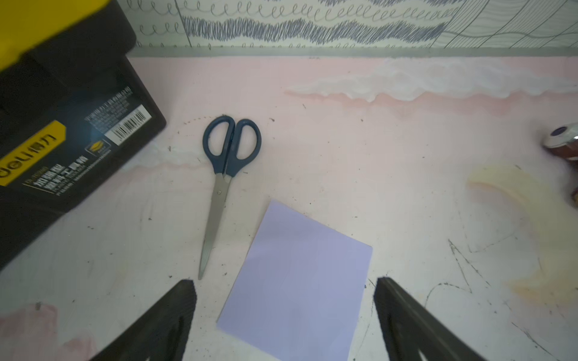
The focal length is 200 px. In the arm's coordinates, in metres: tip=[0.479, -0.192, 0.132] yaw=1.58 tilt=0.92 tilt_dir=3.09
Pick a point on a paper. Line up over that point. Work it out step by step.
Paper: at (293, 302)
Where the gripper would land: (276, 284)
Offset right in the image ≈ 0.018 m
Offset up in the image ≈ -0.015 m
Image right, in the arm's axes = (cos(yaw), sin(yaw)) = (cos(1.58), sin(1.58)) = (-0.009, 1.000)
Image up, in the arm's axes = (-sin(yaw), cos(yaw)) = (-1.000, -0.009)
Move = offset right · image right + offset up · image up = 0.018 · (-0.009, 1.000) + (-0.015) · (-1.000, -0.009) = (0.015, 0.018) m
Target = tip + move = (0.479, -0.192) + (0.015, 0.018) = (0.494, -0.174) m
Distance to move = √(0.015² + 0.018²) = 0.023 m
Lined up before moving (within 0.02 m)? 0.023 ≥ 0.02, so no
